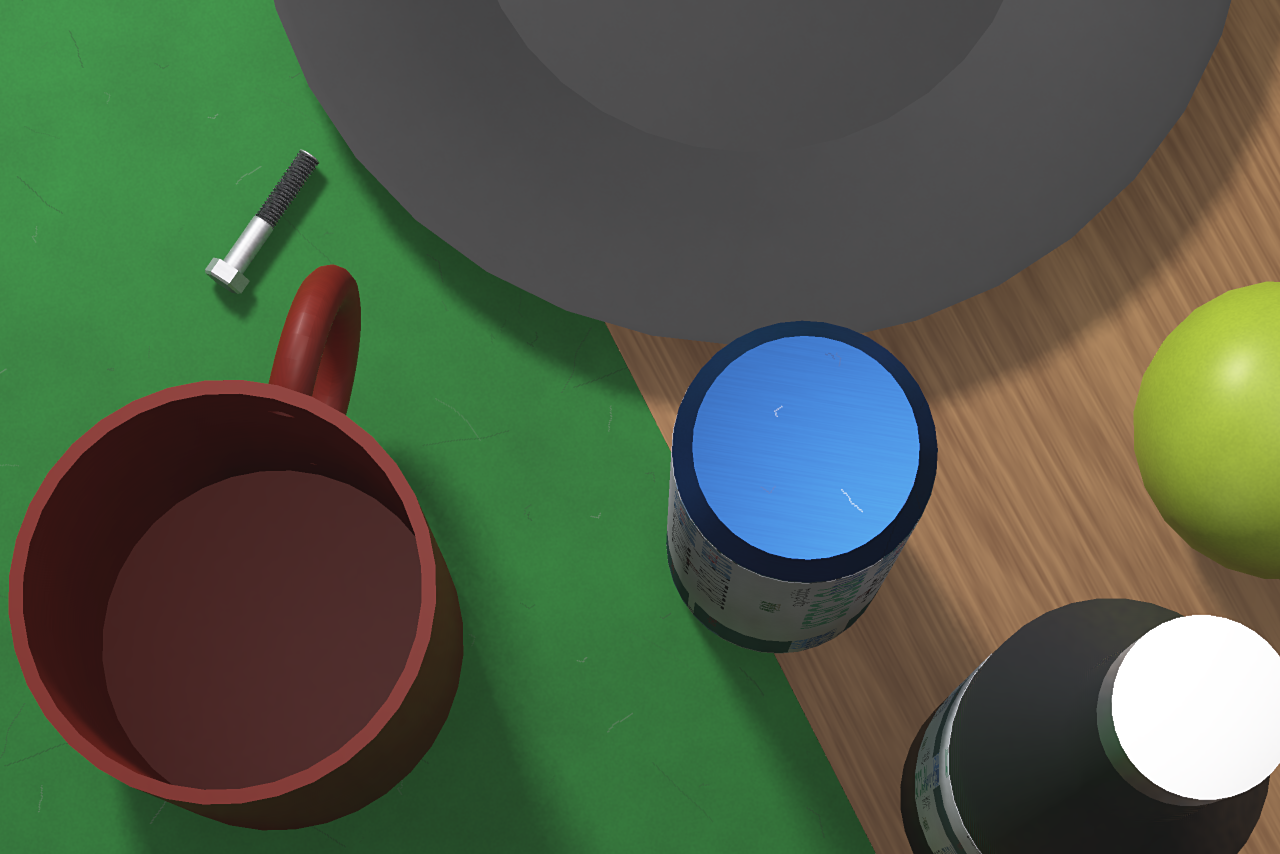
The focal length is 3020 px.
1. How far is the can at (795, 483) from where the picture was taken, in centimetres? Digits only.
59.6
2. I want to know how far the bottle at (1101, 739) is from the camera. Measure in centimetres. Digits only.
50.5
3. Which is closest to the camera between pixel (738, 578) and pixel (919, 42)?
pixel (738, 578)
